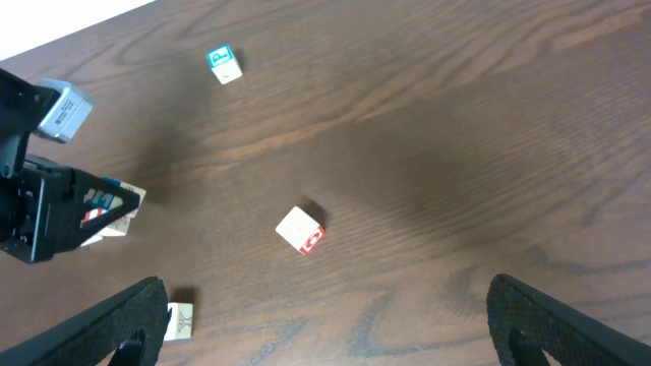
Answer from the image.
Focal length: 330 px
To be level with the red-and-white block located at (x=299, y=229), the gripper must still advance 183 mm.
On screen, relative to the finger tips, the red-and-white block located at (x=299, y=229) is higher.
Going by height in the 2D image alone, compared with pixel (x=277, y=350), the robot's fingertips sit higher.
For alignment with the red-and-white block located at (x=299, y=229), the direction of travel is left.
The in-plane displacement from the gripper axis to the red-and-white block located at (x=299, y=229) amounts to 22 mm left and 93 mm down.
